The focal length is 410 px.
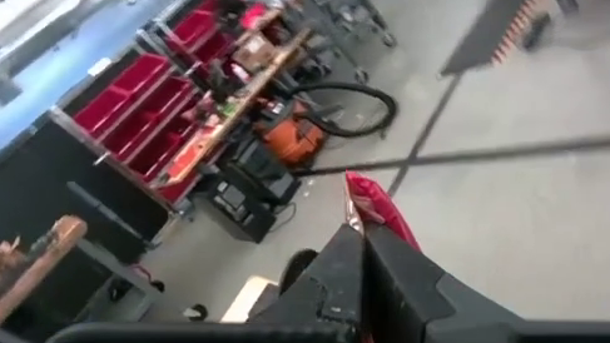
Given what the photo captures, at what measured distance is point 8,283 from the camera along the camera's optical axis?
2.316 metres

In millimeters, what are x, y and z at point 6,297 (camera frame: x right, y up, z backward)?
(-1578, -667, -2178)

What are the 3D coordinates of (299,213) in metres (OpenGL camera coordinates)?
(-0.030, -0.278, -2.699)

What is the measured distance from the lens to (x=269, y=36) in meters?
3.684

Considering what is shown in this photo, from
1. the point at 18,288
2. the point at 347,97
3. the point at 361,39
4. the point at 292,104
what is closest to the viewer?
the point at 18,288

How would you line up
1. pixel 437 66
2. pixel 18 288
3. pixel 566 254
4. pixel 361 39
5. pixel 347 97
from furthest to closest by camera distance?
pixel 361 39 → pixel 347 97 → pixel 437 66 → pixel 18 288 → pixel 566 254

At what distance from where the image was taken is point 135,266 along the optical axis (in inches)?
164.06

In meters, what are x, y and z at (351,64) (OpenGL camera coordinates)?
(0.430, 0.986, -3.711)

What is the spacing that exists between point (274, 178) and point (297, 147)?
29.4cm

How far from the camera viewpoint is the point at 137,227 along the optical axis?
166.29 inches

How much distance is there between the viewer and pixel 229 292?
2.587 metres

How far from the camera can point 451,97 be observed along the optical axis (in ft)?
7.928

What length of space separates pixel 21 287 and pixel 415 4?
403.1cm

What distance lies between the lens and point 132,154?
13.152ft

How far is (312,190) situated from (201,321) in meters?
1.098

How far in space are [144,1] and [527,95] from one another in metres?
4.030

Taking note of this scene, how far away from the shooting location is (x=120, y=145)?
13.243 ft

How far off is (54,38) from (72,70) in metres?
0.340

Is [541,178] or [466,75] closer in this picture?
[541,178]

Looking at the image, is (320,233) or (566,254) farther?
(320,233)

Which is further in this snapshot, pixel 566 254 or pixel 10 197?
pixel 10 197

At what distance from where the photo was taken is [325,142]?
126.88 inches

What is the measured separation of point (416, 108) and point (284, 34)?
1601 mm
